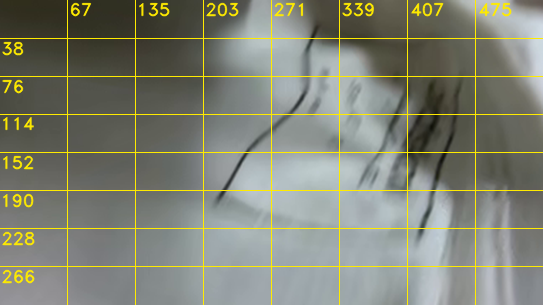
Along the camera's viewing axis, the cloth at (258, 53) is 126 mm out.
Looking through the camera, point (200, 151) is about 120 mm away.
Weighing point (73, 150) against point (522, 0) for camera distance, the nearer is point (73, 150).
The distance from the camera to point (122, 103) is 114 mm.
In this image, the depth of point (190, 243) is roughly 117 mm.
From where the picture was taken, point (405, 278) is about 128 mm away.
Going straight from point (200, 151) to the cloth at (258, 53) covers 31 mm.
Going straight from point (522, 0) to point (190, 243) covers 154 mm.
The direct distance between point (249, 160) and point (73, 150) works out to 44 mm.
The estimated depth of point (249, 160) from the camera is 123 mm.
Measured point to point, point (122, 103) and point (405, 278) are 87 mm apart.
